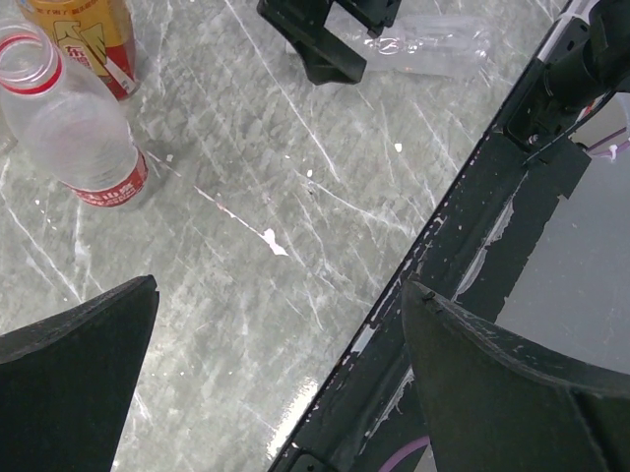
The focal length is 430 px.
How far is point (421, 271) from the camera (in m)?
0.452
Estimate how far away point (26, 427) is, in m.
0.078
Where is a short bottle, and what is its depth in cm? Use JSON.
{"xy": [62, 112], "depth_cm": 22.6}
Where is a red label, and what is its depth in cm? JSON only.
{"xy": [114, 196], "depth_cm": 33.8}
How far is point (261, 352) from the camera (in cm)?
41.1
